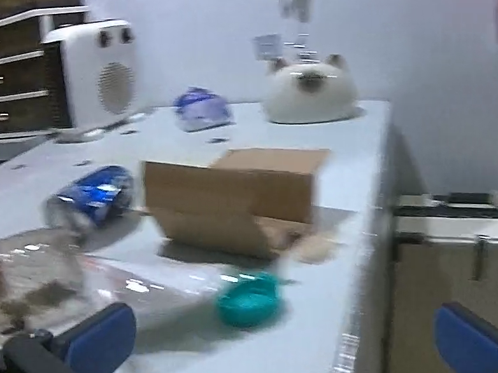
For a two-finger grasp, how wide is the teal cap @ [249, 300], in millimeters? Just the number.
47
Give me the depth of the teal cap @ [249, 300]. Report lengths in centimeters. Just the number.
32.2
